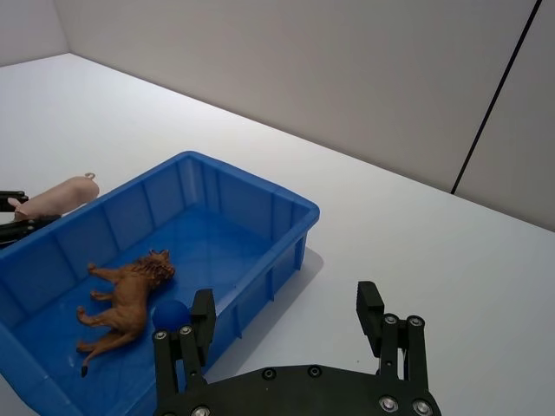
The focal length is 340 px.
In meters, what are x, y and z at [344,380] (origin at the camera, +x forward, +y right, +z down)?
(0.108, 0.022, 0.055)

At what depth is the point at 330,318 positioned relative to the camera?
30.9cm

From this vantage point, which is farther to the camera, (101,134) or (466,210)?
(101,134)

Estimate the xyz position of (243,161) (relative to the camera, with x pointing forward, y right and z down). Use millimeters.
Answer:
(507, -48, -69)

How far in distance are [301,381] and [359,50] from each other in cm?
44.2

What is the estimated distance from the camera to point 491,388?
10.46 inches

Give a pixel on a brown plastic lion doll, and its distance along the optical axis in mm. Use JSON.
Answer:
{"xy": [125, 302], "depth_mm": 279}

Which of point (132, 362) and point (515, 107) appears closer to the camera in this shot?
point (132, 362)

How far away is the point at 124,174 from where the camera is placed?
1.565 ft

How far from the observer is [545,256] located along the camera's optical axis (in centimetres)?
37.2

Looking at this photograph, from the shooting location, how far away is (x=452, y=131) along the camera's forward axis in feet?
1.398

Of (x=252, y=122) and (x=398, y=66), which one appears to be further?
(x=252, y=122)

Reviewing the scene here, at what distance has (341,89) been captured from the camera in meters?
0.491

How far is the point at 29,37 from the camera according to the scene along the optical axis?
2.531ft

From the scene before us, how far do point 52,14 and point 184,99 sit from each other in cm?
42.8

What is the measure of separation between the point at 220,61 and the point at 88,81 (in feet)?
1.056

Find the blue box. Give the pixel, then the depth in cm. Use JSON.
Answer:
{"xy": [260, 203], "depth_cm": 35.5}

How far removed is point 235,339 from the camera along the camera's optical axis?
287 millimetres

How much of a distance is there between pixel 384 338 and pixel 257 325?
17.8 cm
